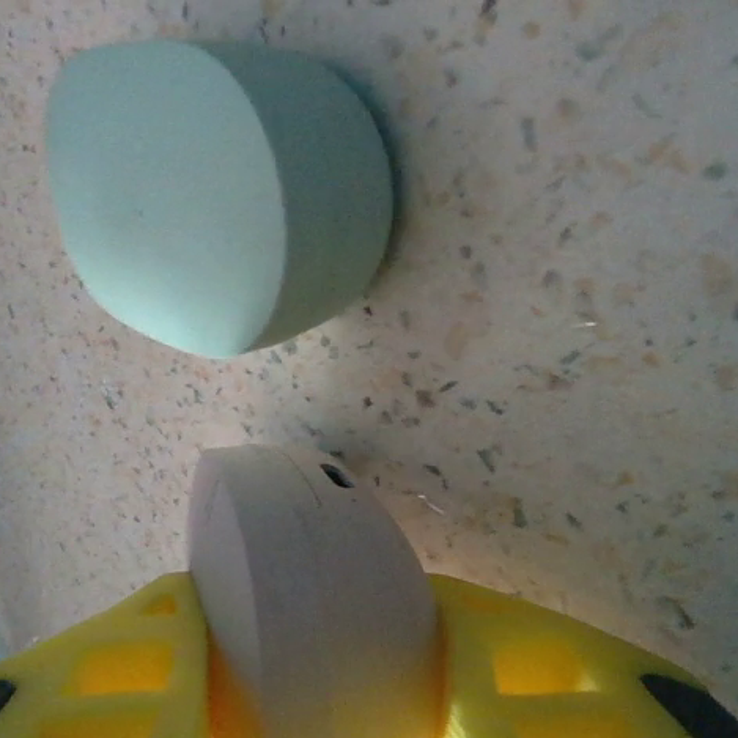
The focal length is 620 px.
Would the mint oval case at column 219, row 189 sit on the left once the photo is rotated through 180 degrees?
No.
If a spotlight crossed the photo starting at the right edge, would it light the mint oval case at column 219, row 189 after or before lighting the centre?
After.
